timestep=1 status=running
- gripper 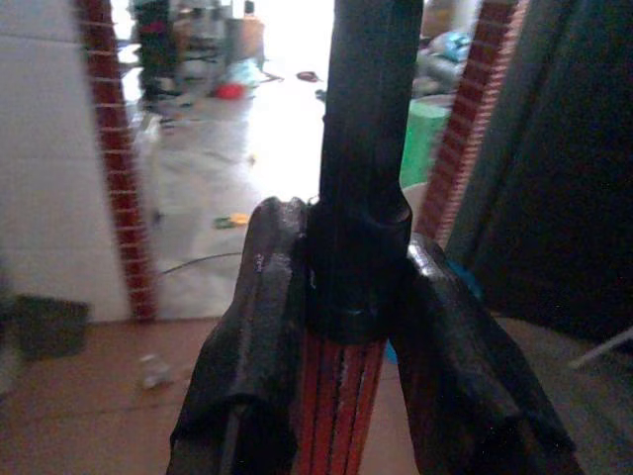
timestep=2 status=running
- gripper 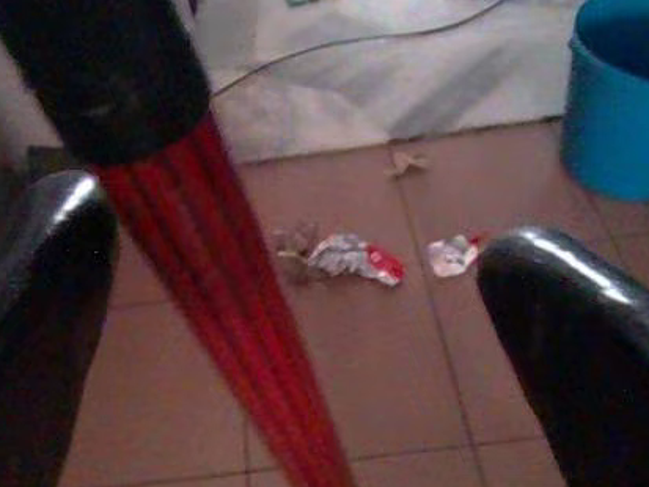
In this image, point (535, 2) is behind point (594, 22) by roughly 40.7 centimeters.
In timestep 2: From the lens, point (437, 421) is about 86.7 centimeters away.
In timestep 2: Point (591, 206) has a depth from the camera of 105.3 centimeters.
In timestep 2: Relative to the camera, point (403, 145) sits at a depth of 117.4 centimeters.
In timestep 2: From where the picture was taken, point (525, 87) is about 123.8 centimeters away.
